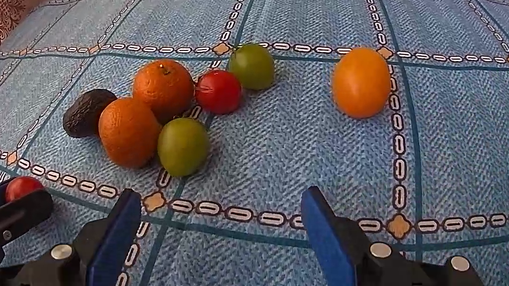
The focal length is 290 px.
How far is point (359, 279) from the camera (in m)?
0.065
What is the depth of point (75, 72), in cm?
24.2
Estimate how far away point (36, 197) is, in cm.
13.4
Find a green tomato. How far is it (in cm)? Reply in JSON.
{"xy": [182, 142], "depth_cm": 14.7}
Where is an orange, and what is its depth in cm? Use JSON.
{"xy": [360, 76], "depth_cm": 14.4}
